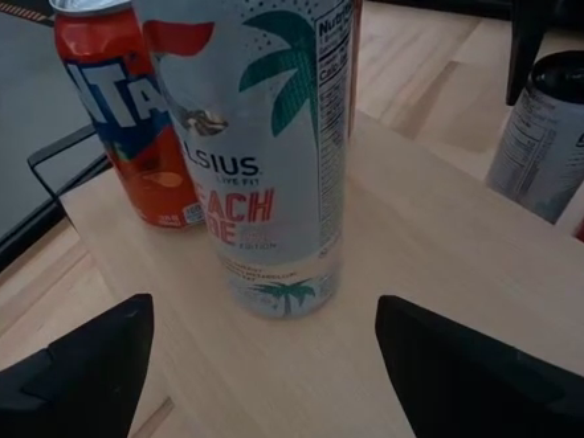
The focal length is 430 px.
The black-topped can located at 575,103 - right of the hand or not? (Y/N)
Y
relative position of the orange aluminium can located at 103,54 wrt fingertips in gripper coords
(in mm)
left: 57; up: 67; forward: 78
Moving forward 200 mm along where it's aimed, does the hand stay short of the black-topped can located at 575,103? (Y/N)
N
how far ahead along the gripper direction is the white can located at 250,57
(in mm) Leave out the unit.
9
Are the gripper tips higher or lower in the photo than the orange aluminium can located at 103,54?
lower
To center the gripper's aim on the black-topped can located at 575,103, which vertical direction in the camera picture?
up
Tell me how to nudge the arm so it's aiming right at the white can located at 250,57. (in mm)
left: 5; up: 62
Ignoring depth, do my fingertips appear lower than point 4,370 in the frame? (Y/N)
N
